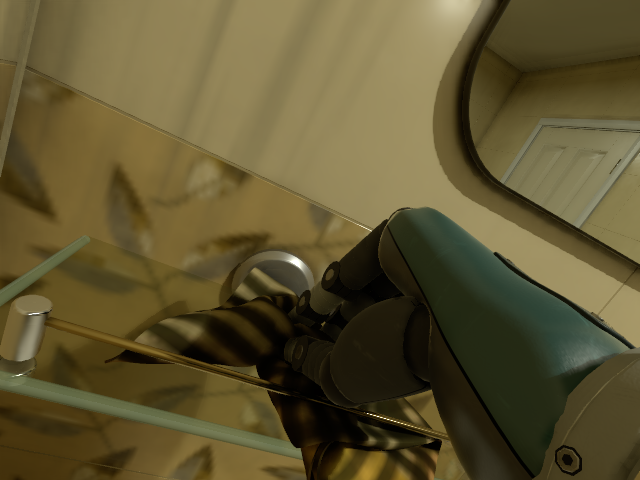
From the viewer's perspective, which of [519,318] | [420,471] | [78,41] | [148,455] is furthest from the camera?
[148,455]

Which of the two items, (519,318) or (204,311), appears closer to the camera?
(519,318)

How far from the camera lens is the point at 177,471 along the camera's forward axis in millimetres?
319

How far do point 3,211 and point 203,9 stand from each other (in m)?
0.180

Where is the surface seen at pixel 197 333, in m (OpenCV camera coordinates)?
(-0.055, 0.042, 0.152)

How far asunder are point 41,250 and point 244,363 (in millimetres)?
175

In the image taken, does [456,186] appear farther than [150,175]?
Yes

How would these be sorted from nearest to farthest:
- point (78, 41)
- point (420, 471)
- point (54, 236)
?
point (420, 471) → point (78, 41) → point (54, 236)

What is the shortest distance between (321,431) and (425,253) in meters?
0.092

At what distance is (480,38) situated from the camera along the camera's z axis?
218 mm

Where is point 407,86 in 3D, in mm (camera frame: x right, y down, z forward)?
(58, -101, 223)

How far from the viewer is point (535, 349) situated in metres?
0.067

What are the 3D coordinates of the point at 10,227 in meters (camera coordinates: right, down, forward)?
(-0.204, -0.008, 0.222)

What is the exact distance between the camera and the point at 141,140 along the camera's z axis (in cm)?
21.4

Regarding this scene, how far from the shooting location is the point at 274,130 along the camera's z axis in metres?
0.222

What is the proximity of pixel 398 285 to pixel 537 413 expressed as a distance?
0.062 m

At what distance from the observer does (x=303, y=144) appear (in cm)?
22.7

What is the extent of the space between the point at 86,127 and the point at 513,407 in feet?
0.824

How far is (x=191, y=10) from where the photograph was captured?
7.60 inches

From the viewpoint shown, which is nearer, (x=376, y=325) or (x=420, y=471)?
(x=376, y=325)

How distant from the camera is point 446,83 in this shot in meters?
0.225

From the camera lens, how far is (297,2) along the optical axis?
0.650ft

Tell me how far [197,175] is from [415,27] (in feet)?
0.552
